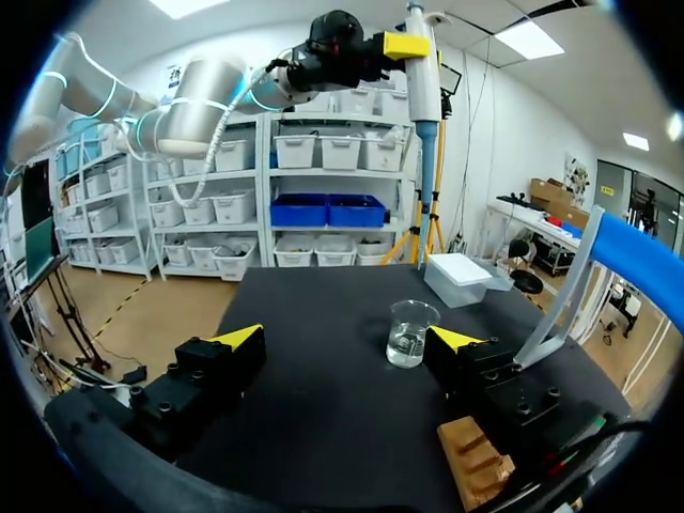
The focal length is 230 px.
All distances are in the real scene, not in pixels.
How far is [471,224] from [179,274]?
3231mm

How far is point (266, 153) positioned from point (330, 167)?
18.80 inches

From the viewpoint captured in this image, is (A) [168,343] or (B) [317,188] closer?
(A) [168,343]

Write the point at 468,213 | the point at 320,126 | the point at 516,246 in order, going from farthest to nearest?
the point at 468,213 > the point at 320,126 > the point at 516,246

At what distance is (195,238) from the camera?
178.8 cm

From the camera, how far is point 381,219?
1.650m

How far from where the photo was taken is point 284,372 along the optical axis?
0.878 feet

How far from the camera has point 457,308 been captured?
0.413 meters

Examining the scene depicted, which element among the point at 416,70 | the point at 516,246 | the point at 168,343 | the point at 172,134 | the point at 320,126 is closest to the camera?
the point at 416,70

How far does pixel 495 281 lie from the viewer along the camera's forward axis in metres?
0.449

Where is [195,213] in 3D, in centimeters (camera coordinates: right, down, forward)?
(-124.4, -29.5, 153.3)

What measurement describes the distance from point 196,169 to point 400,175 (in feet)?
5.325

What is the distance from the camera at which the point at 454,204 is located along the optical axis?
2.287 m

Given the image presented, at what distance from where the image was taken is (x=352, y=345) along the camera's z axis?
32.6cm

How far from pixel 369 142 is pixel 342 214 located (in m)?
0.548

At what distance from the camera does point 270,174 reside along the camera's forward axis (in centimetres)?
150.1

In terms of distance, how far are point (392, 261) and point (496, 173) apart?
176.2 cm

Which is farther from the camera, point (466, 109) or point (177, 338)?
point (466, 109)

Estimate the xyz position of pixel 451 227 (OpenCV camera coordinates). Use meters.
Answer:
(1.201, -0.253, 2.385)

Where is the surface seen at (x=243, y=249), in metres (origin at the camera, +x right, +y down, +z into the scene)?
(-0.896, 0.003, 1.810)

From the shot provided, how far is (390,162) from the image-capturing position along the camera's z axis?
1.527 meters

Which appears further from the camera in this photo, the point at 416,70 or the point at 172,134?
the point at 172,134

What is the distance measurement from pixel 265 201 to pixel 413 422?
1.625 meters
